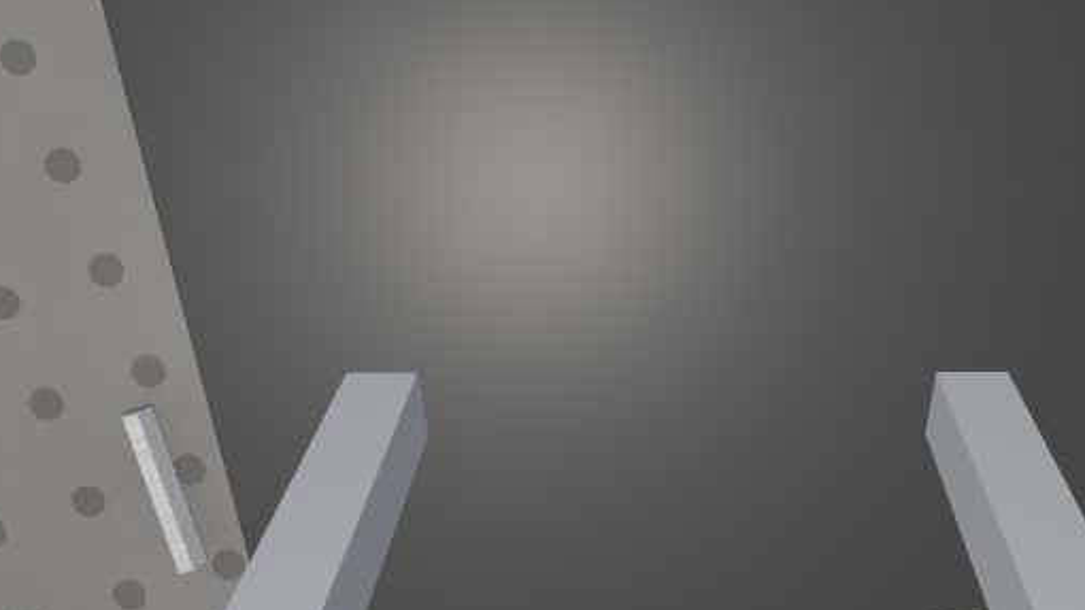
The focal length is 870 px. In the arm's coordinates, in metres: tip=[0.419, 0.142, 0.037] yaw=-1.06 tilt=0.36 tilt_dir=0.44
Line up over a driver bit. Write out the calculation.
Driver bit: pixel (164, 487)
Spot straight below the gripper: (670, 329)
Gap right in the picture ~ -0.131 m
Gap up in the picture ~ -0.060 m
Picture right, in the arm's axes = (cos(yaw), sin(yaw)) = (cos(-1.06), sin(-1.06)) = (0.489, -0.872)
Picture up, in the arm's axes = (-sin(yaw), cos(yaw)) = (0.872, 0.489)
Move = gap right * picture right + gap up * picture up = -0.131 * (0.489, -0.872) + (-0.060) * (0.872, 0.489) = (-0.116, 0.085) m
Target = tip + move = (0.419, 0.142) + (-0.116, 0.085) = (0.303, 0.227) m
Length of the move = sqrt((-0.116)**2 + 0.085**2) = 0.144 m
Already lined up (within 0.02 m)? 0.144 >= 0.02, so no
